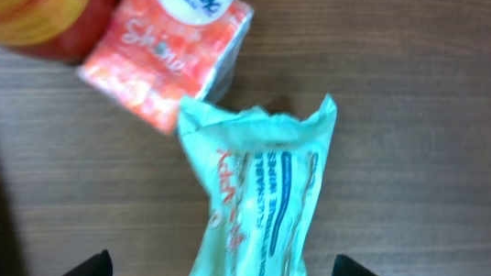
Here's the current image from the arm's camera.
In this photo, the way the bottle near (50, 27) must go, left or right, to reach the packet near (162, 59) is right.
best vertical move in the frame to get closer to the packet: up
